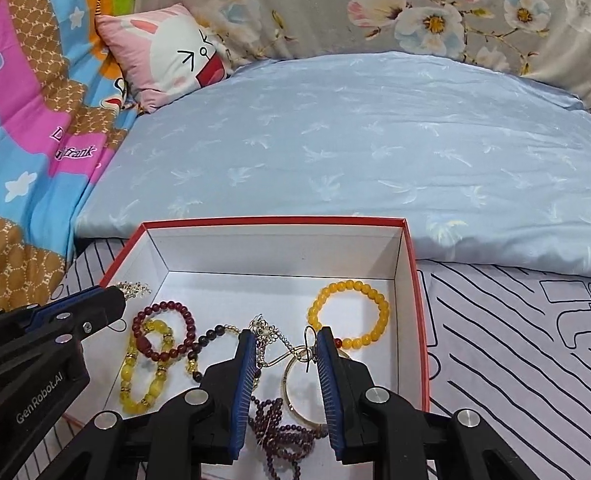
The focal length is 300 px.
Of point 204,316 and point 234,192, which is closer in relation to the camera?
point 204,316

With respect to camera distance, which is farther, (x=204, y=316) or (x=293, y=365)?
(x=204, y=316)

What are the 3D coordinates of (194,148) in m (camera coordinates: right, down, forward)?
(-0.153, -0.143, 0.436)

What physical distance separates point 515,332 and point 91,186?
562 mm

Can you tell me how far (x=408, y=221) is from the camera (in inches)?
10.12

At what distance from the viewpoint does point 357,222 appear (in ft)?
0.730

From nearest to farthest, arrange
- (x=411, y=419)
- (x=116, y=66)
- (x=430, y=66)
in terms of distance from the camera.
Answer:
1. (x=411, y=419)
2. (x=116, y=66)
3. (x=430, y=66)

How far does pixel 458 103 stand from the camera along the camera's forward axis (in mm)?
521

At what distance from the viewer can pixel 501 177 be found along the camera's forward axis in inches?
12.03

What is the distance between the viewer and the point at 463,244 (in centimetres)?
23.8

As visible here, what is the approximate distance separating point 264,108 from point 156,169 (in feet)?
0.812

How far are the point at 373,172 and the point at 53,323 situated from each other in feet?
1.040

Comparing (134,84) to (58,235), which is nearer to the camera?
(58,235)

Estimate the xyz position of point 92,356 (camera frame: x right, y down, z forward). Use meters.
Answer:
(-0.156, 0.086, 0.182)

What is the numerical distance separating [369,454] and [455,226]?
0.232 m

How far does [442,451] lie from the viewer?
0.057 metres

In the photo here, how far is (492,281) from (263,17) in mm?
957

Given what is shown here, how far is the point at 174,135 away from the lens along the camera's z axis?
50.0 centimetres

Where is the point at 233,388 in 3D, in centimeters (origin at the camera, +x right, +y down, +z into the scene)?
(-1.8, 4.3, 8.0)

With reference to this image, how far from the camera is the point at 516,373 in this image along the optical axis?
16.7 centimetres

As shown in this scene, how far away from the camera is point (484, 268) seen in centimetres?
24.5

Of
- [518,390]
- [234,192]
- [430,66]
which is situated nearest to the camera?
[518,390]

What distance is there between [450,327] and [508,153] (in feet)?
1.032
